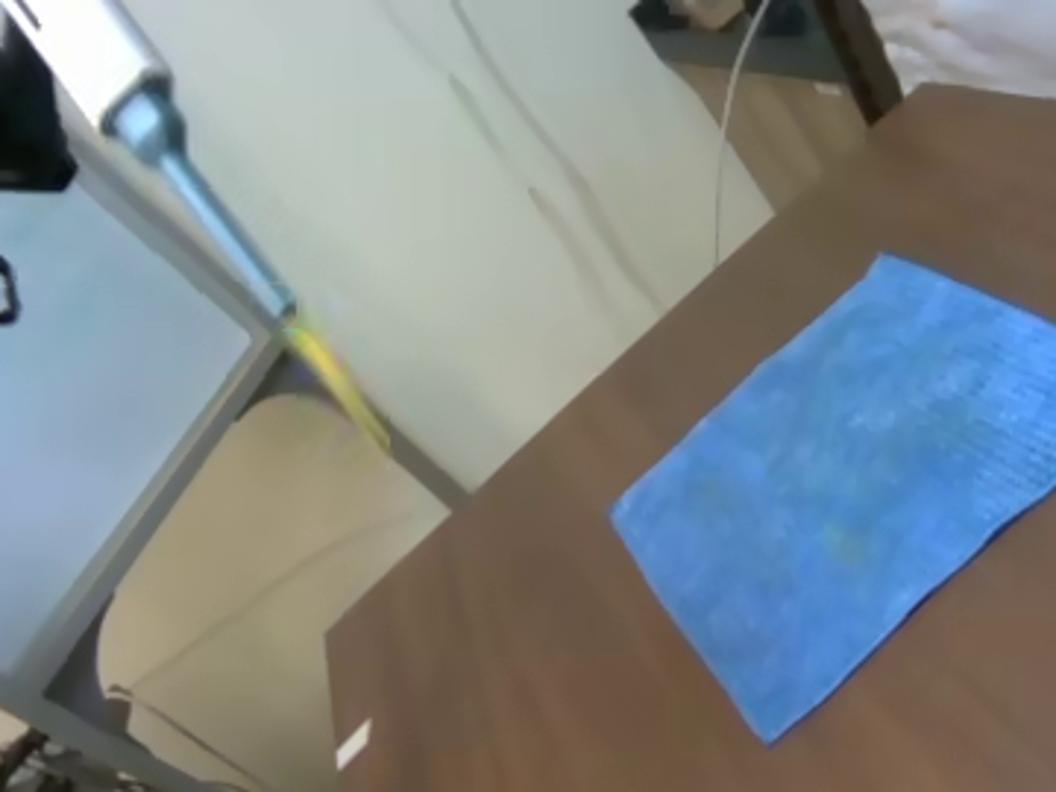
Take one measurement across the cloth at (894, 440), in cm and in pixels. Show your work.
Actual size ≈ 30.4 cm
Edges: (683, 630), (1030, 318)
Apparent size = √((1030 − 683)² + (630 − 318)²) = 467 px
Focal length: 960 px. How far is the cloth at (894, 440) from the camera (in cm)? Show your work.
Depth = focal length × actual size ÷ apparent size = 960 × 30.4 ÷ 467 = 62.5 cm
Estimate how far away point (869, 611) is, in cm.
55.3
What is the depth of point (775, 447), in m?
0.701
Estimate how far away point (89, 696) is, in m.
1.118
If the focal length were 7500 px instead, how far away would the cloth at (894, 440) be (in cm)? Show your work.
Depth = focal length × actual size ÷ apparent size = 7500 × 30.4 ÷ 467 = 488.2 cm
